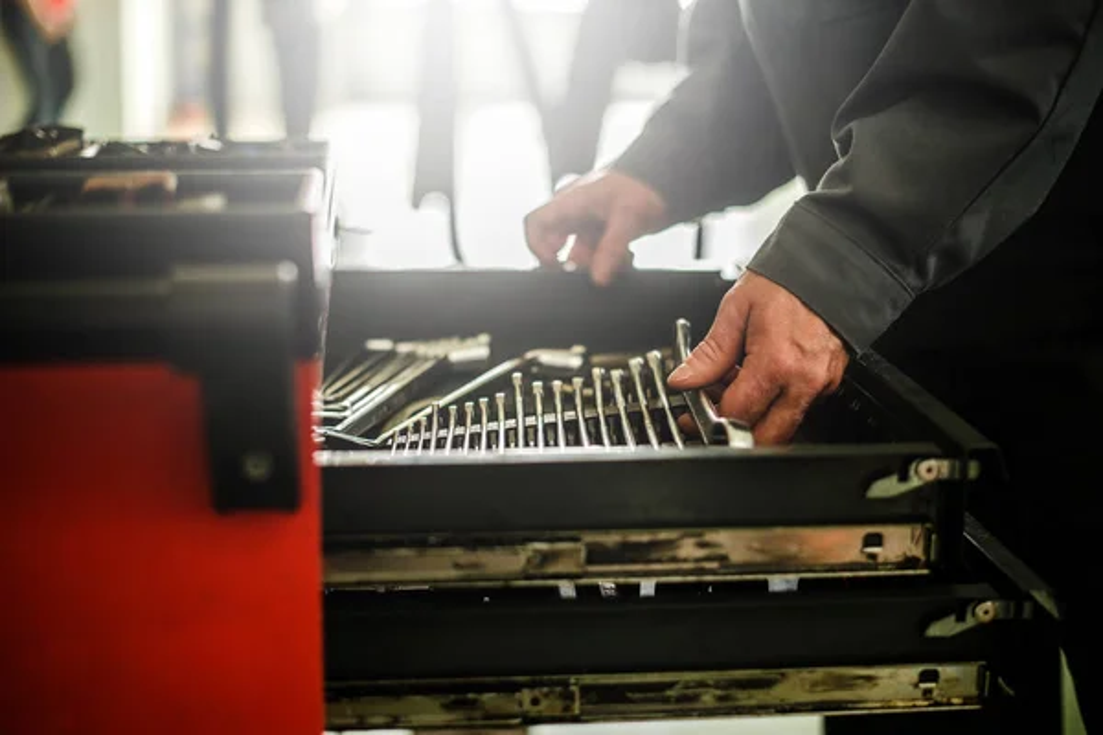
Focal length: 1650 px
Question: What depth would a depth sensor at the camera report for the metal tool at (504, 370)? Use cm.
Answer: 137.0cm

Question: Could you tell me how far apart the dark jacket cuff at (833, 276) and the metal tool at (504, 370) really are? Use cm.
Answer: 32.9cm

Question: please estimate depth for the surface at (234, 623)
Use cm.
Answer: 93.6cm

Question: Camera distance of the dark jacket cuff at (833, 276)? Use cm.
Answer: 115.0cm

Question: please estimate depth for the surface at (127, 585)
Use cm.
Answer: 93.3cm

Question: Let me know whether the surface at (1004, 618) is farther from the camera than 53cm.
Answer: Yes

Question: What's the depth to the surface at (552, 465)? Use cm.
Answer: 100.5cm

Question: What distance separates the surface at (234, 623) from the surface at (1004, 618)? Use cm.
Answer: 47.8cm

